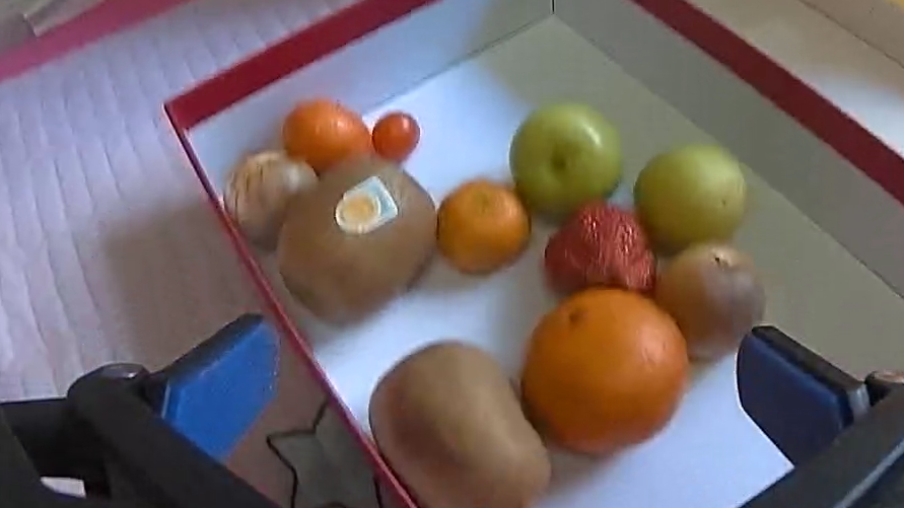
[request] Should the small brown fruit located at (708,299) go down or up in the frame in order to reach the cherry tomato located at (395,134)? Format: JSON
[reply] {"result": "up"}
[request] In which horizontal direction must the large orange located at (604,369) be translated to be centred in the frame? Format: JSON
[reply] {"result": "left"}
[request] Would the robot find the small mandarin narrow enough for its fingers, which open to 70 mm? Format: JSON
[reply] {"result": true}
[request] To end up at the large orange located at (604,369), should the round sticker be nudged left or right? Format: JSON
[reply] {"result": "right"}
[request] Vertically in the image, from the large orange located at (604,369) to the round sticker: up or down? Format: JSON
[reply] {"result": "up"}
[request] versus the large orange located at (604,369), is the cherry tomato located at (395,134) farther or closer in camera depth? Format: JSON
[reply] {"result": "farther"}
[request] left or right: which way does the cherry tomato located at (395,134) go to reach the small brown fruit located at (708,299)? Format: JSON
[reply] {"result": "right"}
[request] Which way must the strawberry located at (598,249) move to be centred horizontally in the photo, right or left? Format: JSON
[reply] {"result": "left"}
